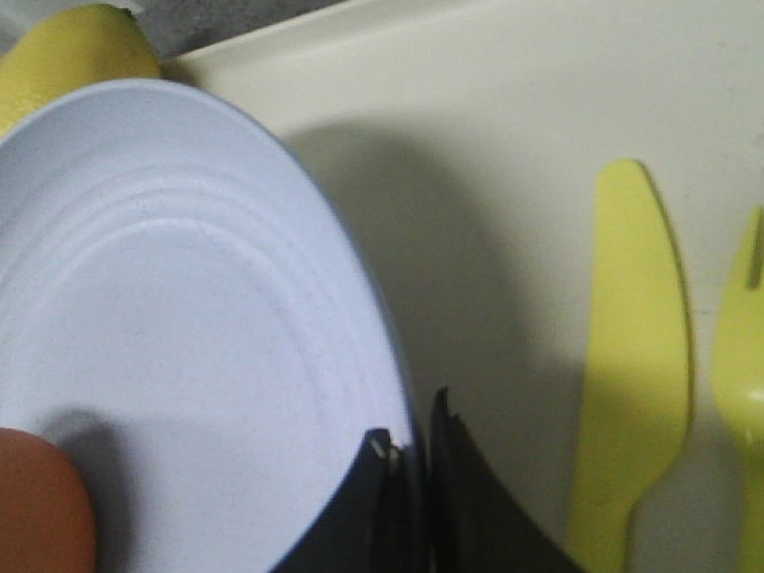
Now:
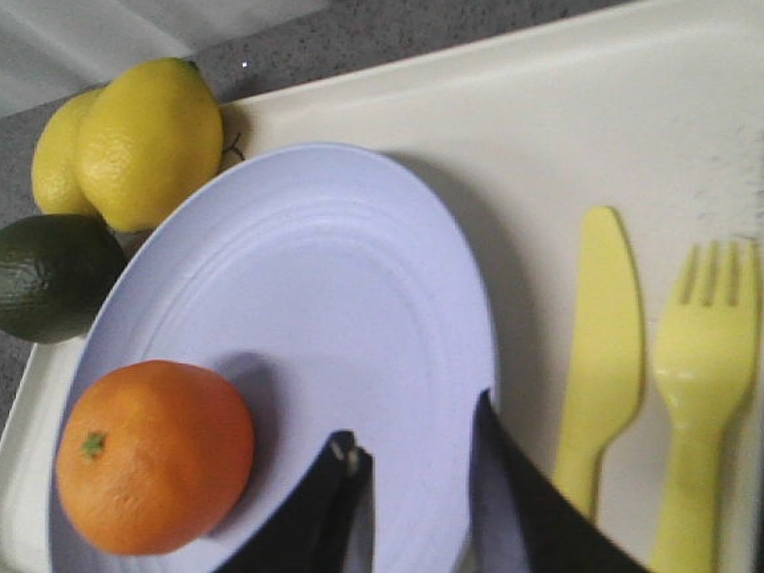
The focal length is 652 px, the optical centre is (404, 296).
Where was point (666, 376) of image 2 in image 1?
[728, 395]
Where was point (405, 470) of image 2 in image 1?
hidden
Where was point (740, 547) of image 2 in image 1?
out of view
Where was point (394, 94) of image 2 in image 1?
[362, 37]
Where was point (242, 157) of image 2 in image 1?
hidden
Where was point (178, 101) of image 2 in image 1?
[102, 53]
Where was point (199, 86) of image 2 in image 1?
[131, 37]
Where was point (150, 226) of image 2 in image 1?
hidden
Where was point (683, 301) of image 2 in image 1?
[749, 286]
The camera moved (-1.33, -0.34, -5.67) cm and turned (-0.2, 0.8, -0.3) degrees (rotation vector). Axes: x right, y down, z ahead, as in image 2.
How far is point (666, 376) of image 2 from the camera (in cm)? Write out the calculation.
In image 1: (728, 395)
Lens distortion: small
Corrected for the turn = (728, 395) rotated by (0.2, -0.8, 0.3) degrees = (716, 394)
Disparity in x = 716 − 666 = 50 px
Pixels from centre = 716 − 404 = 312 px
Depth = (focal length × move right − pixels from centre × move ahead) ÷ disparity = (652 × (-1.33) − 312 × (-5.67)) ÷ 50 = (-867.16 − (-1769.04)) ÷ 50 = 901.88 ÷ 50 = 18.0 cm
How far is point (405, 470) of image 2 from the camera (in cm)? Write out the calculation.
In image 1: hidden, so can't triangulate
Depth ≈ 23.0 cm
